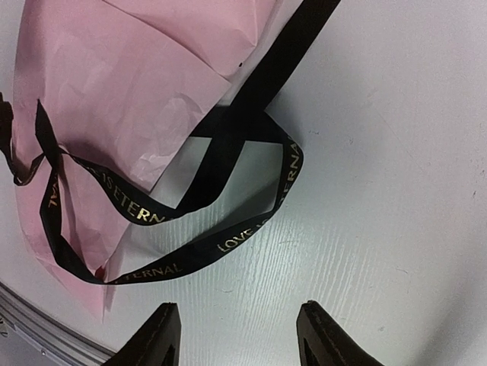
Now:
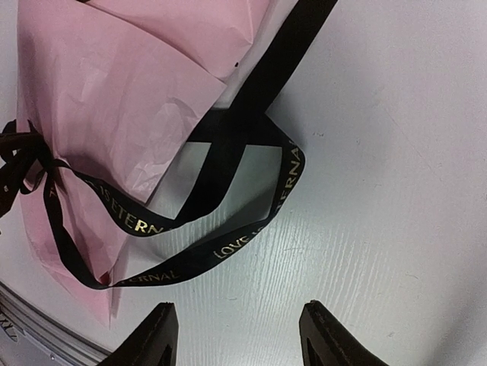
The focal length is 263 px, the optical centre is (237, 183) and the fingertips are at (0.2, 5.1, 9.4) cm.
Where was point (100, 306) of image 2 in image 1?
[94, 299]
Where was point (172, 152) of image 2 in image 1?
[177, 145]
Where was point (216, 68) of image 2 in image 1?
[221, 67]
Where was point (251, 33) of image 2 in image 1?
[255, 35]
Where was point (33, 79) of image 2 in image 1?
[34, 68]
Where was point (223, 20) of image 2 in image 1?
[229, 22]
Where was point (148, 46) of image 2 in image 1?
[158, 43]
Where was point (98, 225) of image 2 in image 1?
[95, 216]
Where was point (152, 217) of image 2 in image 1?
[155, 206]
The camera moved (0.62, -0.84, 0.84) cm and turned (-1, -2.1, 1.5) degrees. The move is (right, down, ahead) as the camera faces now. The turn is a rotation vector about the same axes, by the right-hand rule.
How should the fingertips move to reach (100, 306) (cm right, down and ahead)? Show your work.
In image 1: (94, 299)
Lens distortion: too large to triangulate
Estimated depth ≈ 22.4 cm
Right of the camera ≈ -14.1 cm
Down from the camera ≈ 12.5 cm
Offset = (right, down, depth) − fingertips = (-14.1, 12.5, 22.4) − (0.2, 5.1, 9.4) = (-14.3, 7.4, 13.0) cm
Between the fingers? no
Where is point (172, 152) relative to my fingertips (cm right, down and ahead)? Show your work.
In image 1: (177, 145)
Lens distortion: small
Without the rotation = (177, 145) rotated by (1, 2.1, -1.5) degrees = (186, 142)
Disparity in x = 186 − 172 = 14 px
Pixels from centre = 186 − 237 = -51 px
Depth = (focal length × move right − pixels from centre × move ahead) ÷ disparity = (263 × 0.62 − (-51) × 0.84) ÷ 14 = (163.06 − (-42.84)) ÷ 14 = 205.9 ÷ 14 = 14.7 cm
Right of the camera ≈ -3.8 cm
Down from the camera ≈ -1.8 cm
Offset = (right, down, depth) − fingertips = (-3.8, -1.8, 14.7) − (0.2, 5.1, 9.4) = (-4.0, -6.9, 5.3) cm
Between the fingers? no
